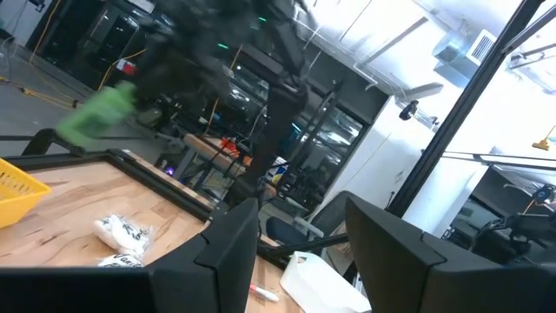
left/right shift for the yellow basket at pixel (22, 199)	32 cm left.
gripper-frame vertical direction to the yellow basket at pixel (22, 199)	Down.
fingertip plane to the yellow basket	20 cm.
